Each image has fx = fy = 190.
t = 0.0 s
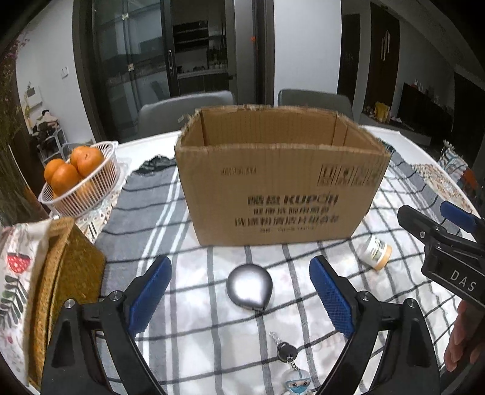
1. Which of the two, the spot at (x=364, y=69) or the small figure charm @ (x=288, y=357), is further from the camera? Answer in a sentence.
That's the spot at (x=364, y=69).
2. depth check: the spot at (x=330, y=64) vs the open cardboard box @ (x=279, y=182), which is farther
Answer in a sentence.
The more distant is the spot at (x=330, y=64).
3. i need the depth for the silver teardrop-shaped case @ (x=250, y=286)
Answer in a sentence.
I'd say 19.1 centimetres.
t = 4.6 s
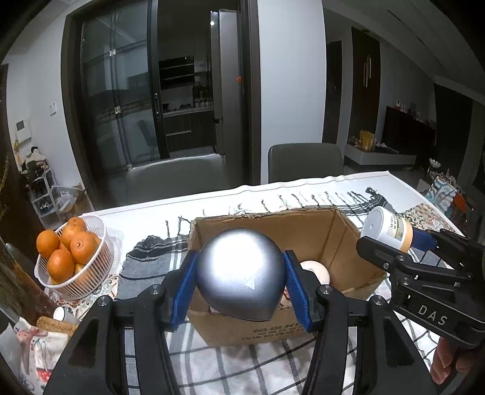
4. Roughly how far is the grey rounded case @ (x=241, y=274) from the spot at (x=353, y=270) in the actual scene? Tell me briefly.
Looks like 23.3 centimetres.
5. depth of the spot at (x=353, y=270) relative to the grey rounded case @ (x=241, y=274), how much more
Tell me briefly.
Something like 14.6 centimetres.
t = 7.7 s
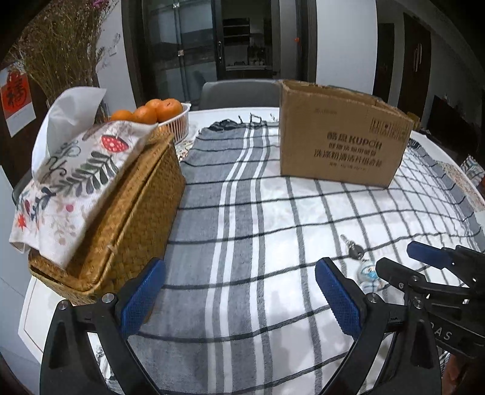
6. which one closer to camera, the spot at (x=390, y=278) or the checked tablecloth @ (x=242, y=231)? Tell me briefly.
The spot at (x=390, y=278), it seems.
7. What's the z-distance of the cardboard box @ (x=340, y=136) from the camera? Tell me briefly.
Roughly 24.3 centimetres.
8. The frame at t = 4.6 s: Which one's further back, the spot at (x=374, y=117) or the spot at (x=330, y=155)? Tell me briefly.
Looks like the spot at (x=374, y=117).
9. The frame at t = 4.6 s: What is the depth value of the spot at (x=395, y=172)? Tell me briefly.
Looks like 233.2 centimetres.
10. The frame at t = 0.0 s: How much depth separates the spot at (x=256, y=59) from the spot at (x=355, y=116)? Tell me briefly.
by 108.1 centimetres
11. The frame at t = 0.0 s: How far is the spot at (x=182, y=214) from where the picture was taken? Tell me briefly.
30.2 centimetres from the camera.
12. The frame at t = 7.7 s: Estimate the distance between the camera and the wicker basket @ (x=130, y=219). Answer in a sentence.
It's about 14.8 centimetres away.
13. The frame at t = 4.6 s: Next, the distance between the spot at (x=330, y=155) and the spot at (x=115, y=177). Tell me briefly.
About 163.4 centimetres, straight-line.
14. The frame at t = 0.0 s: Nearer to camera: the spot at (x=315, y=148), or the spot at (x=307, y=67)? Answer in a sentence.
It's the spot at (x=315, y=148).
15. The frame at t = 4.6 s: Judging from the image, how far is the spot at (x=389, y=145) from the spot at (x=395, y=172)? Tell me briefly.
Straight line: 46.5 centimetres.
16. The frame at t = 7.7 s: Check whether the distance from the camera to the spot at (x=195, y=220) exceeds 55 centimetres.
no
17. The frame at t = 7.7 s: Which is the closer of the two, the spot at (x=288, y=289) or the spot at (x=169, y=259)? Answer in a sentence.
The spot at (x=288, y=289) is nearer.
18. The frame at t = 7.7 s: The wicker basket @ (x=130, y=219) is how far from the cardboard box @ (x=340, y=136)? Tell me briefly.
Approximately 29.4 centimetres.
